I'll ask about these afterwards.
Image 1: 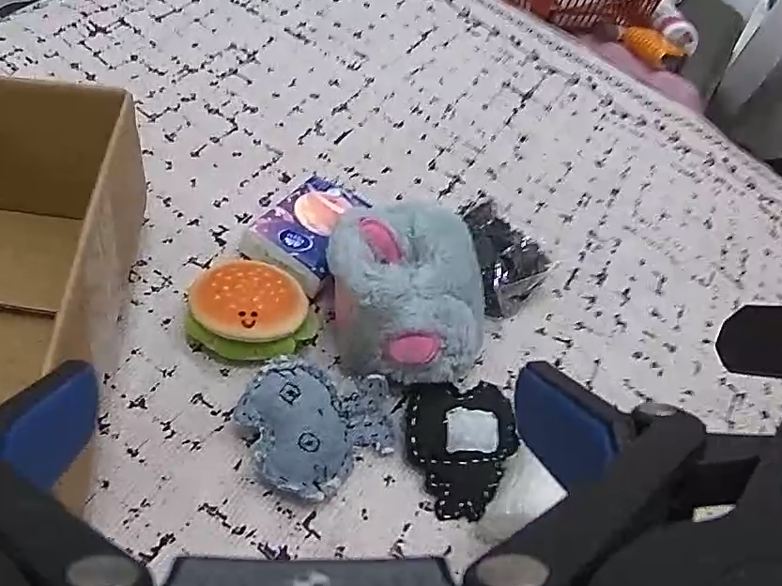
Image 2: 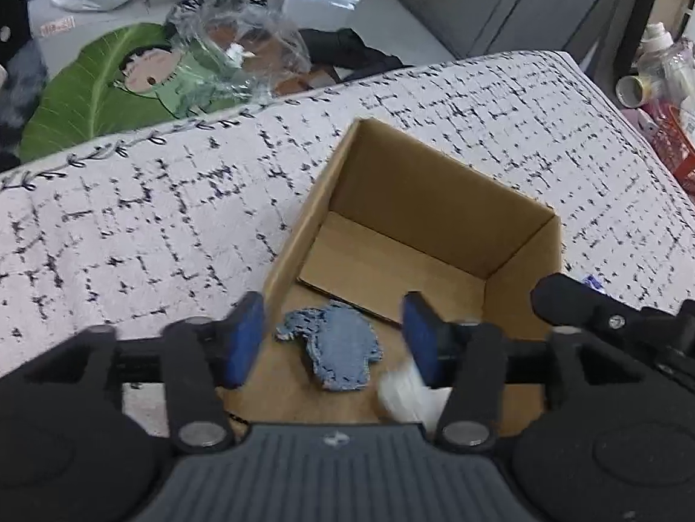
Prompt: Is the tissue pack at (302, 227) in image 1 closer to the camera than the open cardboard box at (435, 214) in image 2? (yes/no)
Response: No.

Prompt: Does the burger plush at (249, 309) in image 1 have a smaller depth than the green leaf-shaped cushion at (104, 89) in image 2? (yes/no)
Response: Yes.

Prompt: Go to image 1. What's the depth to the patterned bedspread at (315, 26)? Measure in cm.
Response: ~55.0 cm.

